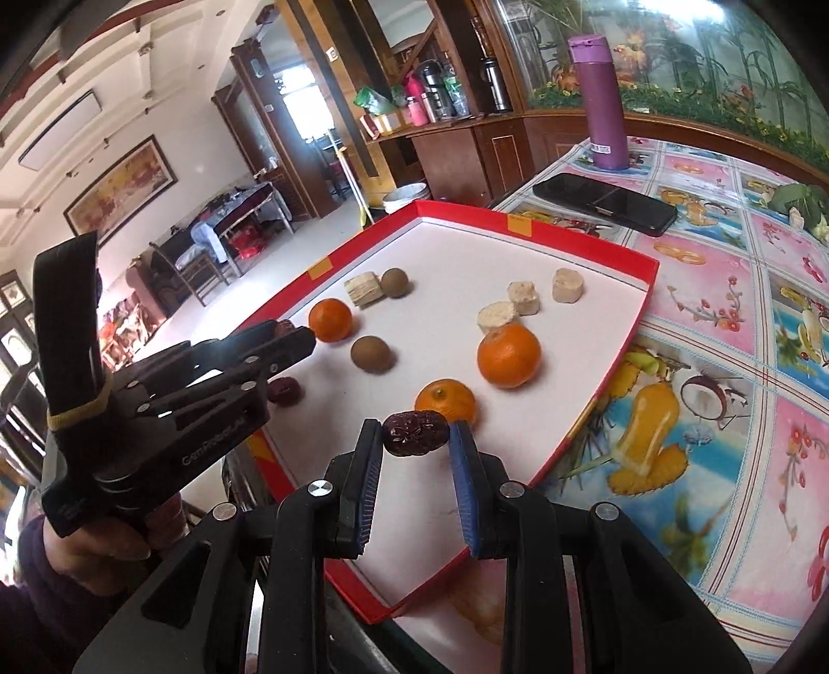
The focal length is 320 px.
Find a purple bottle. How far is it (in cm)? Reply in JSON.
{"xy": [605, 155], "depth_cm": 35.2}
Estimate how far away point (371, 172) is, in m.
2.03
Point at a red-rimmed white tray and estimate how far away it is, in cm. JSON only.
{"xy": [461, 256], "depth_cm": 27.5}
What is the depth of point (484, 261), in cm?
26.1
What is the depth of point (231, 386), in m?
0.12
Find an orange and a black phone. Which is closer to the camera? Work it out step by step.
Orange: at (511, 349), depth: about 15.6 cm
Black phone: at (637, 211), depth: about 24.7 cm
Depths: 15.6 < 24.7
Answer: orange
